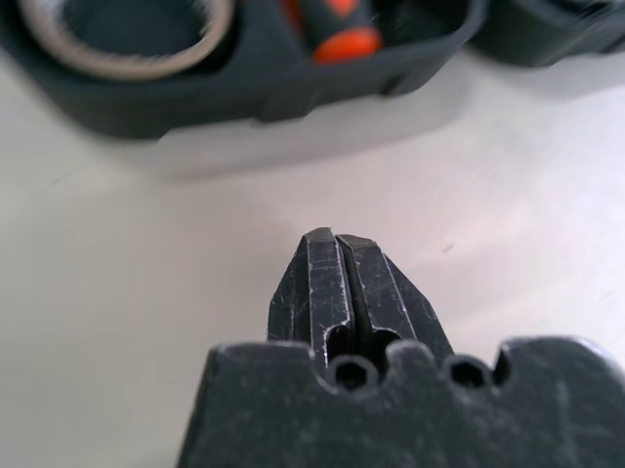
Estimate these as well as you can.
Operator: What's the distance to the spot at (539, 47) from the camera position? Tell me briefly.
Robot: Roughly 15.1 centimetres.
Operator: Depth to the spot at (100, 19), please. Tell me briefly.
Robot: Its depth is about 10.8 centimetres.
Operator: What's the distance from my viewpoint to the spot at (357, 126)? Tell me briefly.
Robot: The spot at (357, 126) sits about 13.8 centimetres away.
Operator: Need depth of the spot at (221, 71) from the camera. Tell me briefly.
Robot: Maybe 10.3 centimetres.
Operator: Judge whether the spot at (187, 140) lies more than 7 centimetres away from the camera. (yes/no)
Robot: yes
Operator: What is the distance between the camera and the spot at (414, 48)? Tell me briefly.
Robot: It's about 11.8 centimetres away.
